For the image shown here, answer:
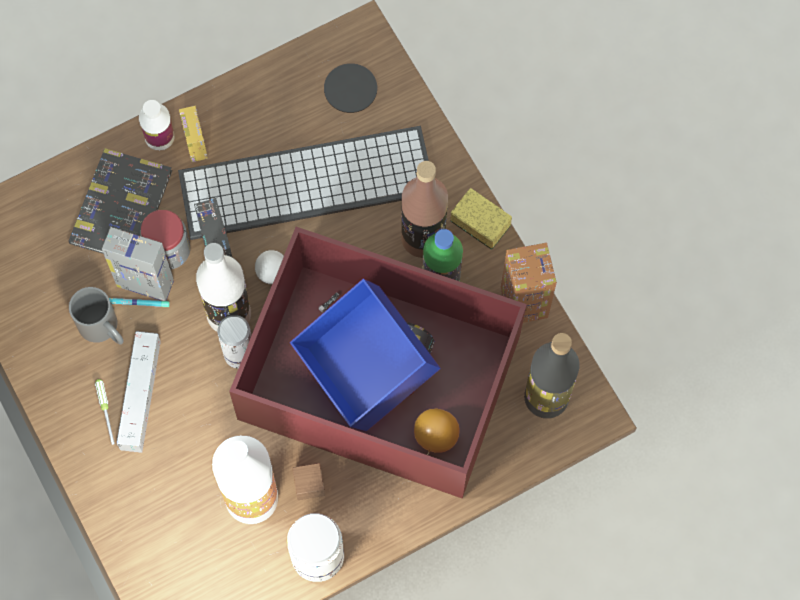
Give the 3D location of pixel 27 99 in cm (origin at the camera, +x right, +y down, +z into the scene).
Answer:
(-82.7, -44.5, 421.2)

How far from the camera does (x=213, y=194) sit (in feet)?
10.83

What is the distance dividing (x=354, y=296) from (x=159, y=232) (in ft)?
1.16

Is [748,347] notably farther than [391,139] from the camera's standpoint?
Yes

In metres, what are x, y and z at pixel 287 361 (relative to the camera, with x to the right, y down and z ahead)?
(-0.191, 0.104, 3.217)

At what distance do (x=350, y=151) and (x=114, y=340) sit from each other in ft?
1.74

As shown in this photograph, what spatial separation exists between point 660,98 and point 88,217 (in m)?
1.49

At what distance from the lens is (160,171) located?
3319mm

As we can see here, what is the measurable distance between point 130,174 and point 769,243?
150.1 centimetres

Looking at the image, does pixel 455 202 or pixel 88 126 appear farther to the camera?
pixel 88 126

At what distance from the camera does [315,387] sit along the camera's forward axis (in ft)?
10.51

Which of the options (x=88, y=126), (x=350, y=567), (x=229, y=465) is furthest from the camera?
(x=88, y=126)

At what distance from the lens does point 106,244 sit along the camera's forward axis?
3.09 meters

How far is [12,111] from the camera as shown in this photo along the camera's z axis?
13.788 ft

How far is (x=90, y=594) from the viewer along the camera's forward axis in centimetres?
385.3

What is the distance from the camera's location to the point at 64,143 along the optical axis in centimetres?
417.8

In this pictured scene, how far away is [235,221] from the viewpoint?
10.778 feet
